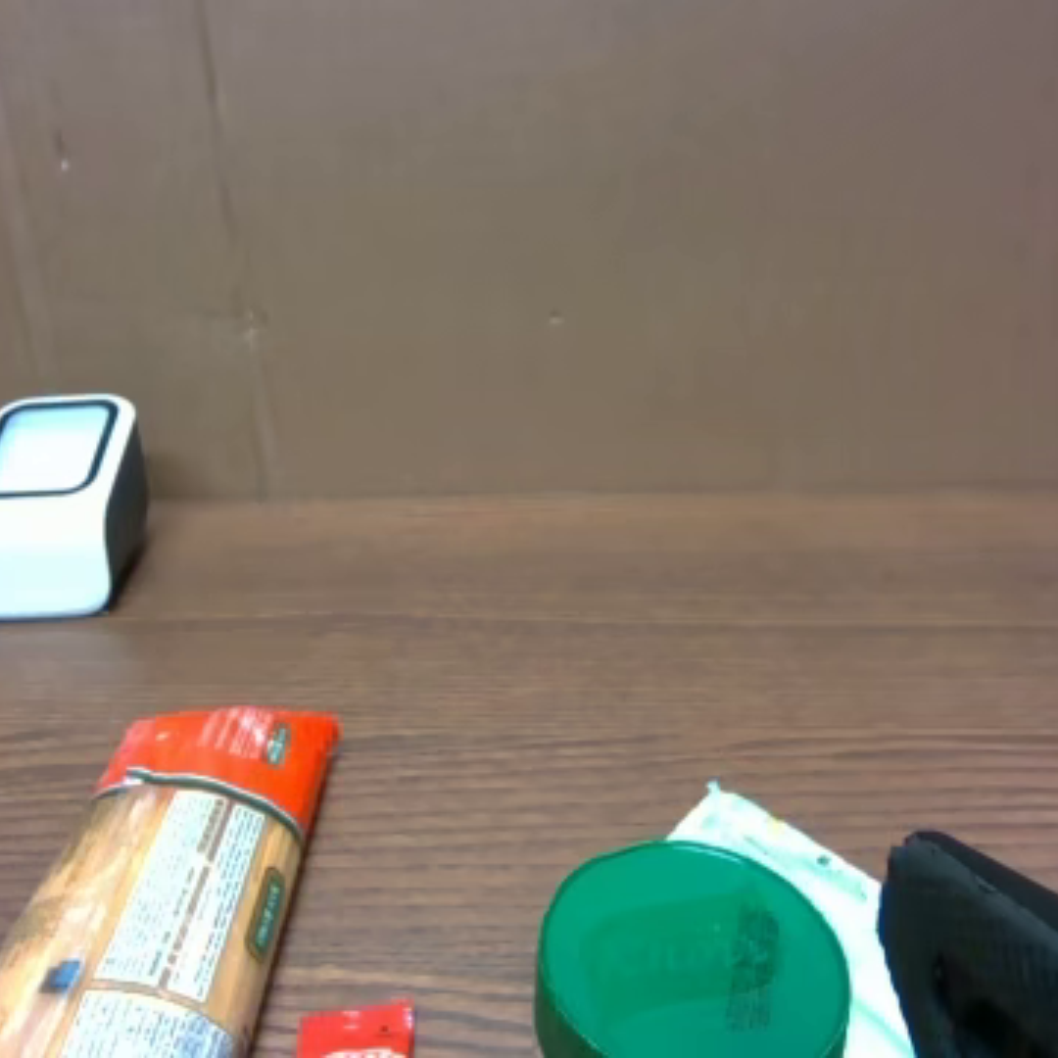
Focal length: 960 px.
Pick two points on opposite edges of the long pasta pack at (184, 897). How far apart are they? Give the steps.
Real size ≈ 7.7 cm
Edges: (55, 861), (282, 926)
Size in pixels = √((282 − 55)² + (926 − 861)²) = 236 px
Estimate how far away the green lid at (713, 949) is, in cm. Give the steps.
Real size ≈ 6.2 cm
Edges: (539, 949), (839, 949)
Size in pixels = 839 − 539 = 300 px
Distance from the camera = focal length × real size ÷ size in pixels = 960 × 6.2 ÷ 300 = 19.8 cm
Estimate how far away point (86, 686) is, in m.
0.456
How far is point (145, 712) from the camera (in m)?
0.433
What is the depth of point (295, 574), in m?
0.548
